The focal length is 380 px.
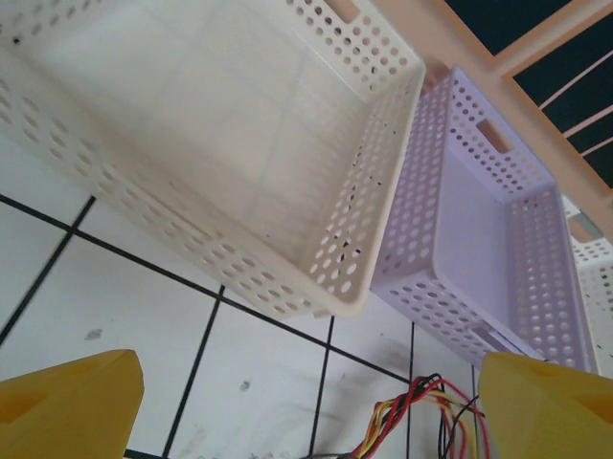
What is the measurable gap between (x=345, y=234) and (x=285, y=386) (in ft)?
0.391

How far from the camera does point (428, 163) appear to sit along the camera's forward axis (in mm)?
390

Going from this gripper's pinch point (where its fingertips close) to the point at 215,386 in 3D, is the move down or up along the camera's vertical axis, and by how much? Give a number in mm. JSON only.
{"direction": "down", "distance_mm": 64}

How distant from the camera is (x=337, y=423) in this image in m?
0.283

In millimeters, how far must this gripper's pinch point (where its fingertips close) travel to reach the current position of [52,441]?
54

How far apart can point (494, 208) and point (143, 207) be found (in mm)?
536

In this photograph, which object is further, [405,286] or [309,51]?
[309,51]

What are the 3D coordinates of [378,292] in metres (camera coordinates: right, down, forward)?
(0.069, 0.056, 0.350)

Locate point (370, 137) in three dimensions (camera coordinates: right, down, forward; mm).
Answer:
(67, -97, 390)

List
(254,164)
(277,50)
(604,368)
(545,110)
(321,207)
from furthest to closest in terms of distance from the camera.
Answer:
(604,368) > (545,110) > (277,50) > (321,207) > (254,164)

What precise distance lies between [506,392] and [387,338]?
0.274 meters

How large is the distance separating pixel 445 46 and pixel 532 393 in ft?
1.705

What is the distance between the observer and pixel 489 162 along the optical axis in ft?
1.851

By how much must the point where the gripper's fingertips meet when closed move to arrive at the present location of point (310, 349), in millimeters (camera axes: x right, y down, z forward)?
(3, 57, 199)

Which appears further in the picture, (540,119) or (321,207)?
(540,119)

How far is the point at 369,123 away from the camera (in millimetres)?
418

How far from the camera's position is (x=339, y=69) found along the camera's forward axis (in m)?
0.443

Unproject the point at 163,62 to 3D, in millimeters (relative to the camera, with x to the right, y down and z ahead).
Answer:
(-113, -135, 301)

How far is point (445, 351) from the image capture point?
0.392 metres

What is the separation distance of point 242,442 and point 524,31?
0.539 meters

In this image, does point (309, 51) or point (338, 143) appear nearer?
point (338, 143)

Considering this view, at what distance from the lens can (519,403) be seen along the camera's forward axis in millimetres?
78

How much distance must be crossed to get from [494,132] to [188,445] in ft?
1.734

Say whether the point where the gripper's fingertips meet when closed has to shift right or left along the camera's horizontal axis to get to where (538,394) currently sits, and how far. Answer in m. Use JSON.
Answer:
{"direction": "right", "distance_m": 0.043}

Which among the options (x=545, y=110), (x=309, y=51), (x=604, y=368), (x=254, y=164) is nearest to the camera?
(x=254, y=164)

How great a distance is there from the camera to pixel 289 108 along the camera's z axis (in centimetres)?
37.4

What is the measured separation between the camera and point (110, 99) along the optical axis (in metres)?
0.262
